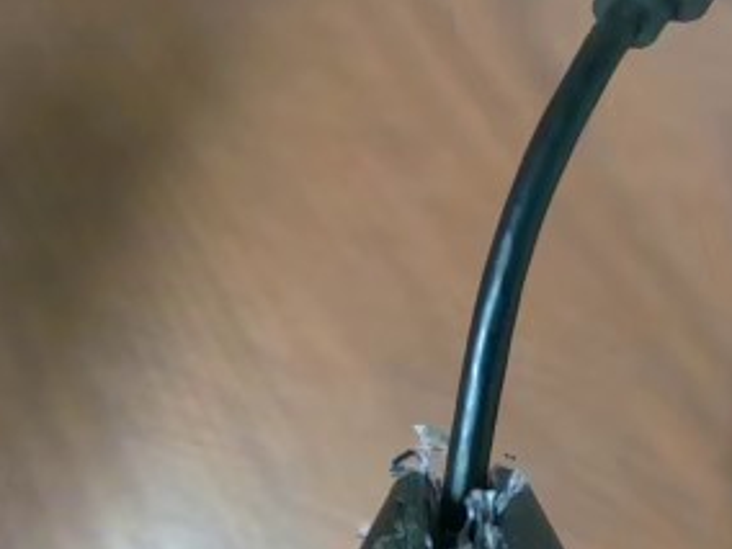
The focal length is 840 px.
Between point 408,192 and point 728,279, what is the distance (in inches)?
3.34

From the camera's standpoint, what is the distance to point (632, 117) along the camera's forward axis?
0.717ft

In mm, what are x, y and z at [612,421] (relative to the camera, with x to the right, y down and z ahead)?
(59, 35, 195)

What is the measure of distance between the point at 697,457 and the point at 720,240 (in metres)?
0.054

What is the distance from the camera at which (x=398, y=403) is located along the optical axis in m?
0.206

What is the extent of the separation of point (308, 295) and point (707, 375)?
0.332 ft

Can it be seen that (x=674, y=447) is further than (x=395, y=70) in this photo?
No

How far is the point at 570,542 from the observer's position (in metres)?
0.188

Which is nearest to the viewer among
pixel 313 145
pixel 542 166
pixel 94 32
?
pixel 542 166

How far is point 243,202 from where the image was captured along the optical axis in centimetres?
23.2

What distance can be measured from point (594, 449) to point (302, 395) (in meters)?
0.072

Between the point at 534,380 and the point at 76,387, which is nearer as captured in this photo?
the point at 534,380

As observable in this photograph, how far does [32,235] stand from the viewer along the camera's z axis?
0.789 feet

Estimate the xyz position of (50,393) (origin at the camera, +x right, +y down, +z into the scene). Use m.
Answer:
(-0.080, 0.030, 0.224)

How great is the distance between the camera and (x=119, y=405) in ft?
0.720

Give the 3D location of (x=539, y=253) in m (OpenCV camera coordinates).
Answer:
(0.045, -0.005, 0.211)

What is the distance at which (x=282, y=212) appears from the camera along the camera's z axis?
0.229m

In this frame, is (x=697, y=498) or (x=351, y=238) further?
(x=351, y=238)

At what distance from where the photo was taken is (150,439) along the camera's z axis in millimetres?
215

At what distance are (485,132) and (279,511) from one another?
0.111m

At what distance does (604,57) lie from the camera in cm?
10.7

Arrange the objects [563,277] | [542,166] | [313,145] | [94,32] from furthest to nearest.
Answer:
[94,32], [313,145], [563,277], [542,166]
